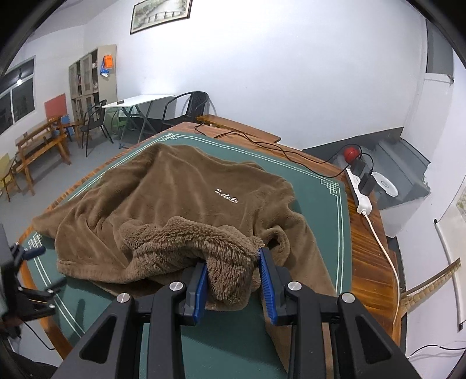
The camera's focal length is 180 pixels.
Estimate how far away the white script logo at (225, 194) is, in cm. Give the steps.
True span ≈ 6.5 cm
Opposite edges: (216, 189), (238, 202)
Span in pixels = √((238 - 216)² + (202 - 189)²) = 26 px
Depth = focal length · true span / span in pixels = 180 · 6.5 / 26 = 45.0 cm
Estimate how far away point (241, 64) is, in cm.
159.2
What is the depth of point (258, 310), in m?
0.25
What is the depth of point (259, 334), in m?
0.22
